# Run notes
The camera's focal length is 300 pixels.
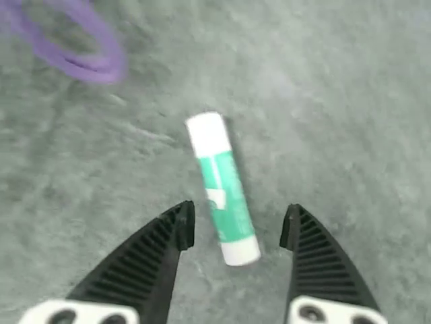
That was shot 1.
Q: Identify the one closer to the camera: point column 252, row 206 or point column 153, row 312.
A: point column 153, row 312
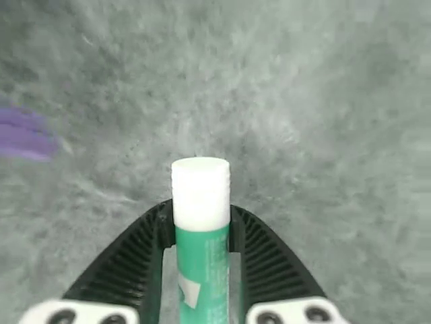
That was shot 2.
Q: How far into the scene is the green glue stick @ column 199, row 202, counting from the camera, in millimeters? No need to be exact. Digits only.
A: 112
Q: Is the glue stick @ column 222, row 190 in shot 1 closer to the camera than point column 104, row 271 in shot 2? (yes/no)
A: No
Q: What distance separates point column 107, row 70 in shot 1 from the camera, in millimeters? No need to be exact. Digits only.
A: 179
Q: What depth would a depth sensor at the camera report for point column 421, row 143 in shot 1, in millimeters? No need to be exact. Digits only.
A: 202
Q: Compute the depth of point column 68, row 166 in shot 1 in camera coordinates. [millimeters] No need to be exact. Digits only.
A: 170
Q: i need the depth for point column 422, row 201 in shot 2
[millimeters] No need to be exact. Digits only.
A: 168
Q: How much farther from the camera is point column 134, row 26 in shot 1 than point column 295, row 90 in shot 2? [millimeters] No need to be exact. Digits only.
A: 30
